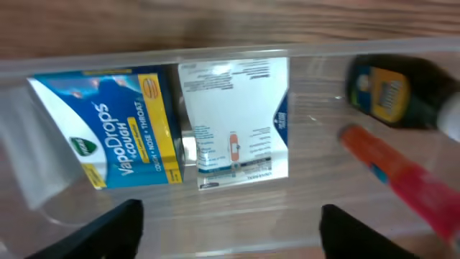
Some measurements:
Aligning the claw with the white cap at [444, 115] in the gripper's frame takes 124 mm to the right and 21 mm up.
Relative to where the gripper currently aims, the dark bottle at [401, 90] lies 116 mm to the right and 28 mm up.
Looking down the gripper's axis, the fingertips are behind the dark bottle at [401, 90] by 82 mm.
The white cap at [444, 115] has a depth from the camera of 133 mm.
